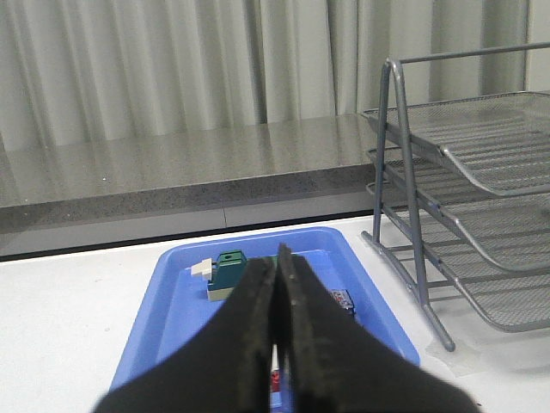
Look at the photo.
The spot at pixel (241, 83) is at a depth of 1.284 metres.
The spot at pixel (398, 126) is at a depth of 0.481 metres.
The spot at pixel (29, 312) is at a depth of 0.554 metres.
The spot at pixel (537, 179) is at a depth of 0.431 metres.
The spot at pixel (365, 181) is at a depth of 0.736 metres.
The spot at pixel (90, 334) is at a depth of 0.494 metres.
